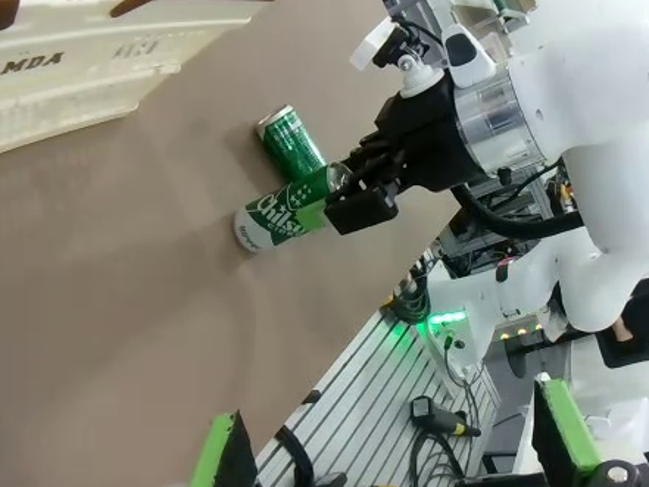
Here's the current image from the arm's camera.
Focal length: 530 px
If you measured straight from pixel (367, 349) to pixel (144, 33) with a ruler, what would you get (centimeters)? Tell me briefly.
A straight line from pixel (367, 349) to pixel (144, 33) would be 70.6 cm long.
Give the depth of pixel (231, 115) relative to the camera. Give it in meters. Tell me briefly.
From where the picture was taken, pixel (231, 115) is about 0.682 m away.
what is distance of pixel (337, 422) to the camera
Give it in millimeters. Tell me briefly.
From the lens, pixel (337, 422) is about 804 mm away.
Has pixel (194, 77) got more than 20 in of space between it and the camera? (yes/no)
Yes
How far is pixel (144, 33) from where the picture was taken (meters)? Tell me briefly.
Pixel (144, 33) appears at a camera distance of 0.312 m.
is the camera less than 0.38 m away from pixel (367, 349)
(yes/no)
No
